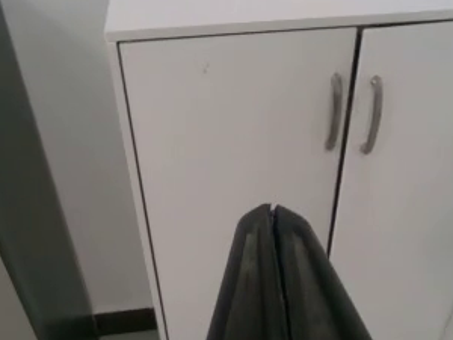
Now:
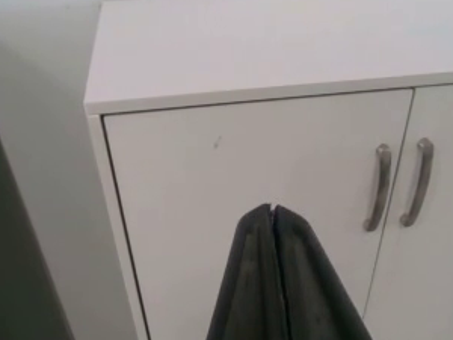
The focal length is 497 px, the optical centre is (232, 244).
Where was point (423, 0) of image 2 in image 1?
out of view
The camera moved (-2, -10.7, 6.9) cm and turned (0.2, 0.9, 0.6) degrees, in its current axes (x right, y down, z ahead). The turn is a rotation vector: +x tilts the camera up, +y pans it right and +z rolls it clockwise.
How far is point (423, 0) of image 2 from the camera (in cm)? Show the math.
Same point in image 1: out of view, so can't triangulate
Estimated depth ≈ 59.6 cm
